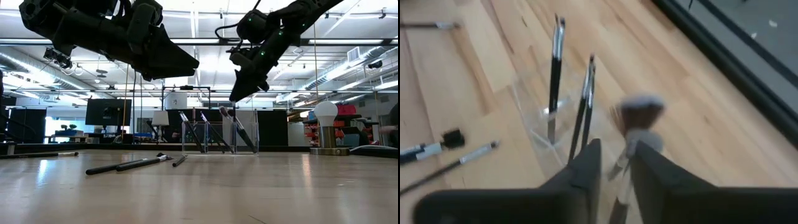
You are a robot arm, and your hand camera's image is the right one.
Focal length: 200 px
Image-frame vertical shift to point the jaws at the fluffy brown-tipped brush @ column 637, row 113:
Up
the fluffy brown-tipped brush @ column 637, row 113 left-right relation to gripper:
Right
